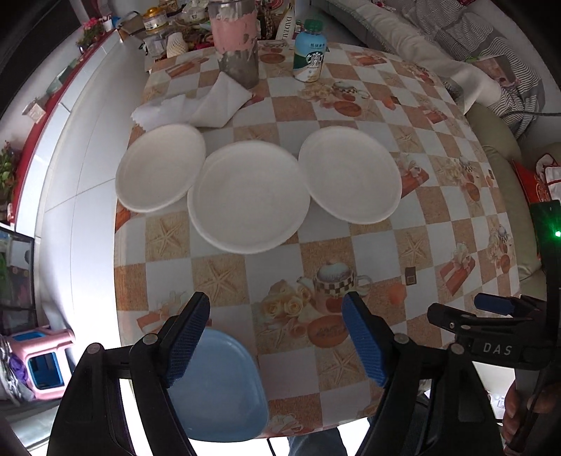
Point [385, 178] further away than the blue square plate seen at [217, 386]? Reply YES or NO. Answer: YES
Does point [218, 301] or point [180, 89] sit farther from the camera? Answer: point [180, 89]
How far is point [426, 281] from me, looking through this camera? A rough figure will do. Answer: 25 cm
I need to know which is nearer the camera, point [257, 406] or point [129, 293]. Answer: point [257, 406]
